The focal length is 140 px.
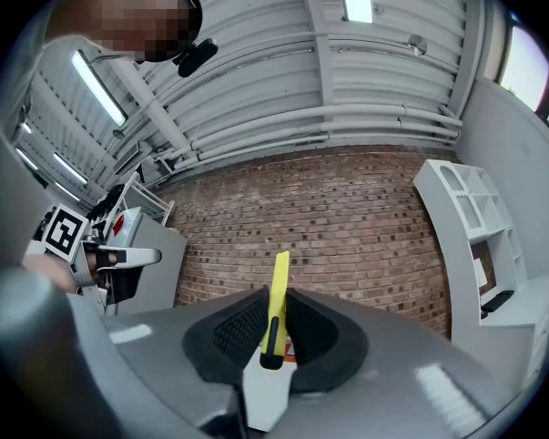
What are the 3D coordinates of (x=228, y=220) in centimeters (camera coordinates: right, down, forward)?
(-43.4, 1.3, 124.7)

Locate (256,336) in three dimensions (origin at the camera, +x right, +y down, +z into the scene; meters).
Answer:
(-0.014, 0.085, 0.081)

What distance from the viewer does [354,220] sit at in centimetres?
95.1

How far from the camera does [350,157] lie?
126.3cm

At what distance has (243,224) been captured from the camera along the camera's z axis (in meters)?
1.19

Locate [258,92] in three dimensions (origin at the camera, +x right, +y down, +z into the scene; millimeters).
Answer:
(-188, -1407, 1196)

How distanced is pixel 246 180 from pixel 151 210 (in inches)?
55.14

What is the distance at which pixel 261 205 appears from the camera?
4.043 ft

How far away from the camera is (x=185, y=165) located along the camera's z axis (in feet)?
5.20

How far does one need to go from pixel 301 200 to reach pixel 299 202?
2.9 cm

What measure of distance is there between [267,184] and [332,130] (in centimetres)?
91.2

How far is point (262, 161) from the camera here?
1.54m

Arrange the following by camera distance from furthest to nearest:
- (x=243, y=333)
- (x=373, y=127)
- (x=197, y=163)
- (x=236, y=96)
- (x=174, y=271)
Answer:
(x=197, y=163) > (x=236, y=96) > (x=373, y=127) > (x=174, y=271) > (x=243, y=333)

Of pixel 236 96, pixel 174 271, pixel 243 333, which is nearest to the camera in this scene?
pixel 243 333

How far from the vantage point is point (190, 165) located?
1601 mm

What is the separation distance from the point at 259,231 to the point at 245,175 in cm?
74.3

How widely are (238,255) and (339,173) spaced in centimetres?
115.9

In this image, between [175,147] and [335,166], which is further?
[175,147]

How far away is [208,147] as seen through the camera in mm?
1491

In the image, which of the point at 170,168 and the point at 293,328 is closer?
the point at 293,328

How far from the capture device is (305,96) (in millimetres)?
1206

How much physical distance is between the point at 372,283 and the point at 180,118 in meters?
2.68

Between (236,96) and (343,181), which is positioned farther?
(236,96)
